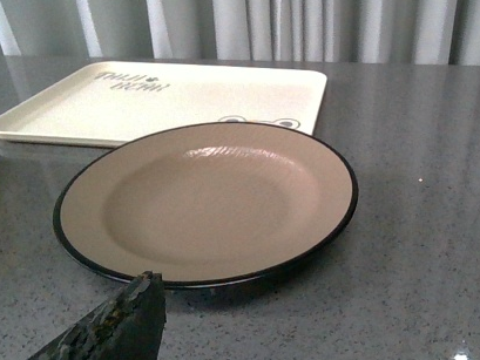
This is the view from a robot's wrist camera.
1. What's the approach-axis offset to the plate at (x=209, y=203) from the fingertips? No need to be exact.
Approximately 25 cm.
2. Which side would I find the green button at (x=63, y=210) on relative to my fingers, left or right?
There isn't a green button in this view.
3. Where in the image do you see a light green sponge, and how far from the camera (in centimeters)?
I don't see a light green sponge.
